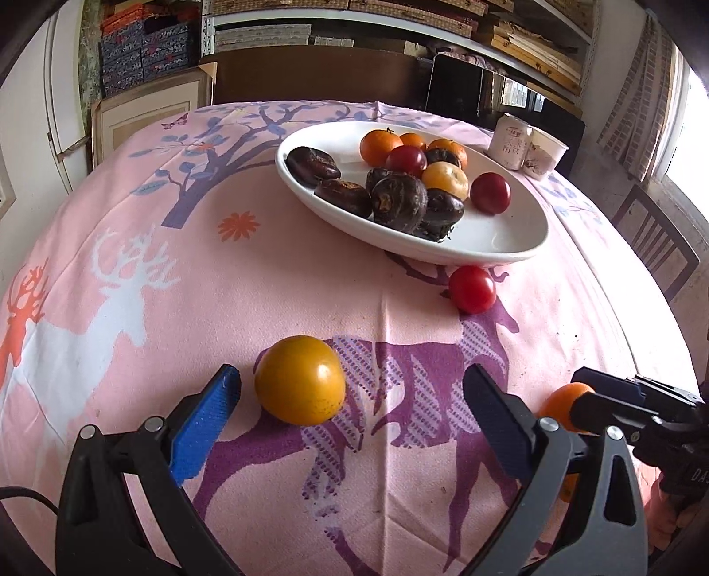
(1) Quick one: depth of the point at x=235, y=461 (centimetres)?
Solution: 9.4 centimetres.
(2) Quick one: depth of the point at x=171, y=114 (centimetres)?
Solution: 74.0 centimetres.
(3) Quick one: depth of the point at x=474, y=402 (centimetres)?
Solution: 9.7 centimetres.
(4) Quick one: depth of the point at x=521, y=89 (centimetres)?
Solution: 154.8 centimetres.
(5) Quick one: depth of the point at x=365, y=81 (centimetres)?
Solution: 86.1 centimetres.
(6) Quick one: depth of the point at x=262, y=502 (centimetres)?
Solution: 8.5 centimetres.
